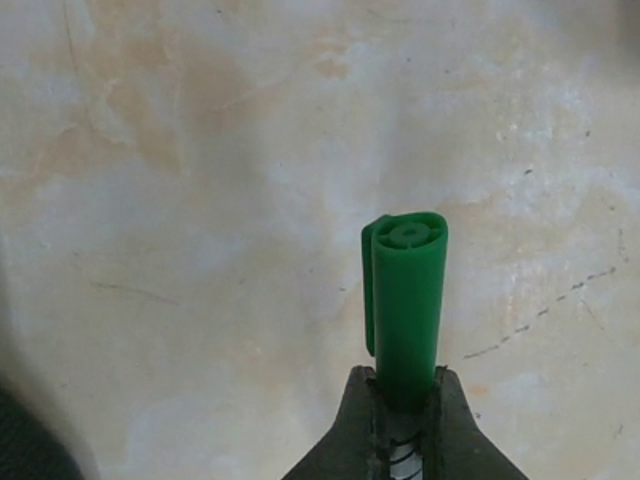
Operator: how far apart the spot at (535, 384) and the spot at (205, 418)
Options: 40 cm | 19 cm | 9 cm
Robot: 9 cm
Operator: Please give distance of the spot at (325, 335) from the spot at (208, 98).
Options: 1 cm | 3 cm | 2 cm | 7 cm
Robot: 7 cm
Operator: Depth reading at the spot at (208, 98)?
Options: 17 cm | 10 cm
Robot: 17 cm
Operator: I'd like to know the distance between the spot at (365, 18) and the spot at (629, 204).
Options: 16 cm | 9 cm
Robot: 9 cm
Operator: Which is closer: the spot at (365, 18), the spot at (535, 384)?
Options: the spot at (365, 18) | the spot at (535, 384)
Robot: the spot at (365, 18)
